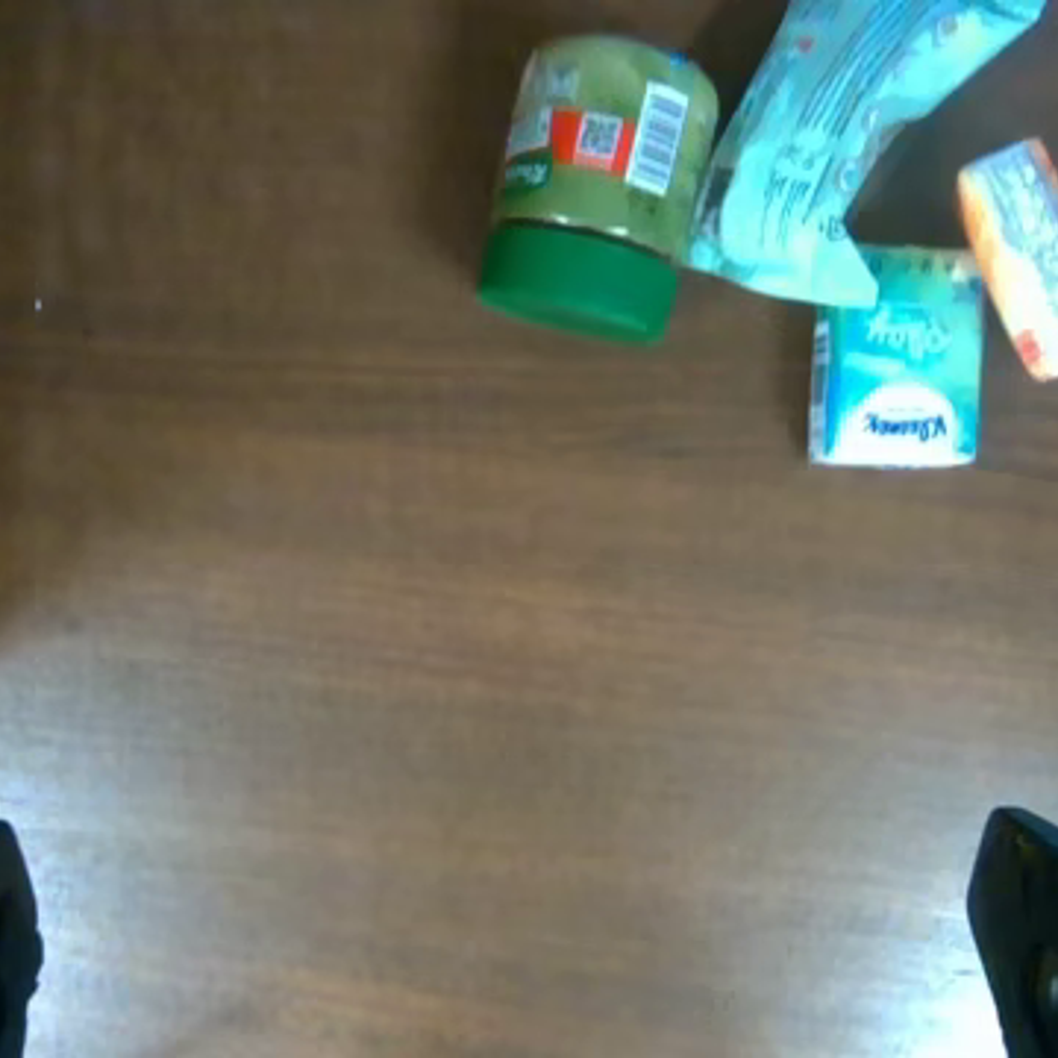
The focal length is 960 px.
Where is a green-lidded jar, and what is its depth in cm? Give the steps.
Position in the image: (612, 119)
Edges: (503, 163), (692, 206)
Span in pixels = √((692 - 503)² + (206 - 163)²) = 194 px
Actual span ≈ 6.3 cm
Depth = focal length × actual span / span in pixels = 960 × 6.3 / 194 = 31.2 cm
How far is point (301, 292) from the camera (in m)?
0.372
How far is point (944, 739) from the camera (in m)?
0.366
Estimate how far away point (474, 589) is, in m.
0.375
